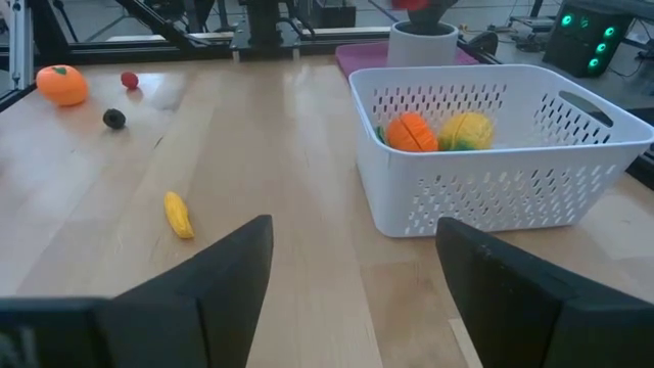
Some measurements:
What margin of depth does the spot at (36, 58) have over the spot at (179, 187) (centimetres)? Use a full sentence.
The depth gap between the spot at (179, 187) and the farther spot at (36, 58) is 23.3 centimeters.
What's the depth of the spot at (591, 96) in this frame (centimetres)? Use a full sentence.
Seen from the camera, the spot at (591, 96) lies at a depth of 26.8 centimeters.
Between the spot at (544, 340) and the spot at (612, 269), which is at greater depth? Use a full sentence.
Out of the spot at (544, 340) and the spot at (612, 269), the one further from the camera is the spot at (612, 269).
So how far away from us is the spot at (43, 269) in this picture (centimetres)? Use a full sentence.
Relative to the camera, the spot at (43, 269) sits at a depth of 24.1 centimeters.
